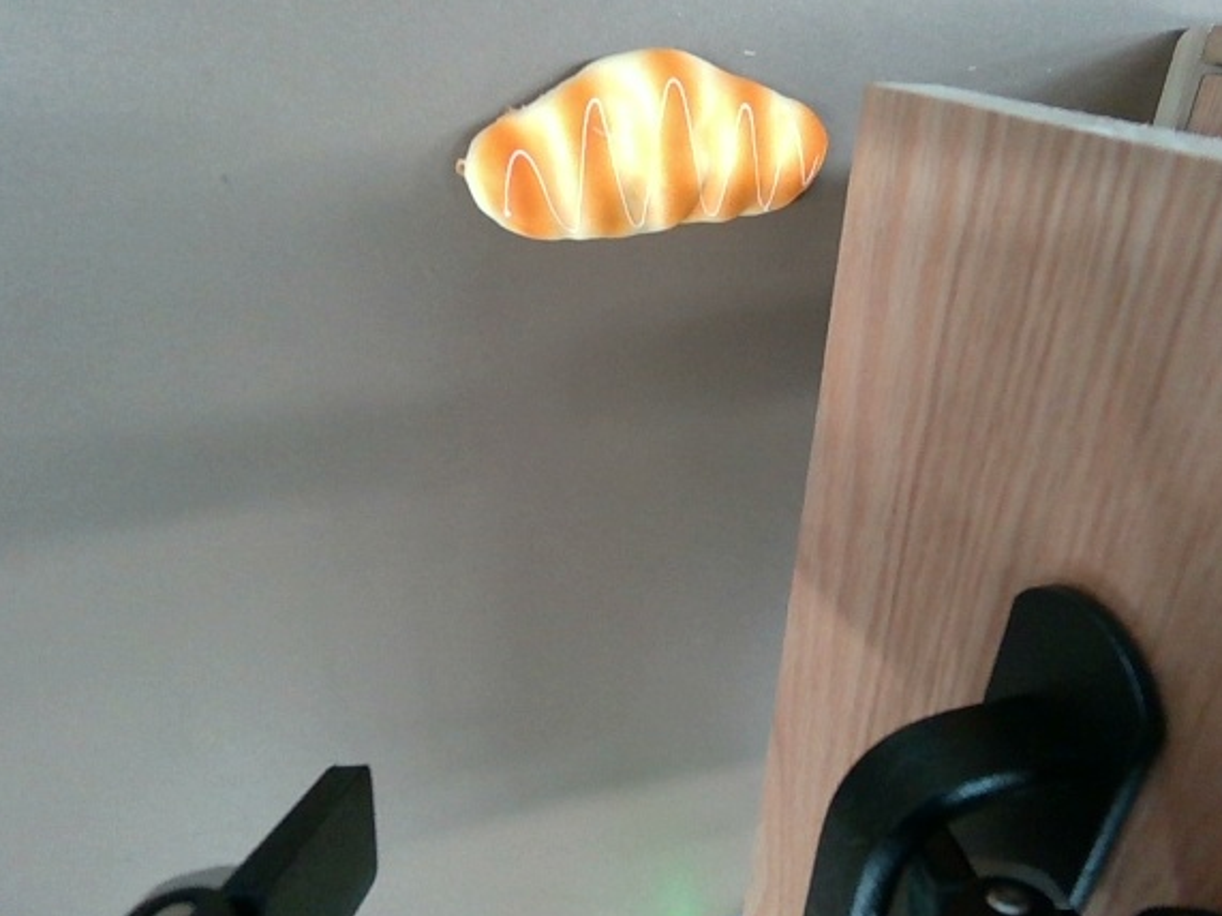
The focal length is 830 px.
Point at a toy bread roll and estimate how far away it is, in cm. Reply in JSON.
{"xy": [640, 144], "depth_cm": 28.4}
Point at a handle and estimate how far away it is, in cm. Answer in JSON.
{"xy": [1079, 673], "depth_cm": 12.9}
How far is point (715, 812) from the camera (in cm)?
53.1
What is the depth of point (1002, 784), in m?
0.122
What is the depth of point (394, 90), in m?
0.289
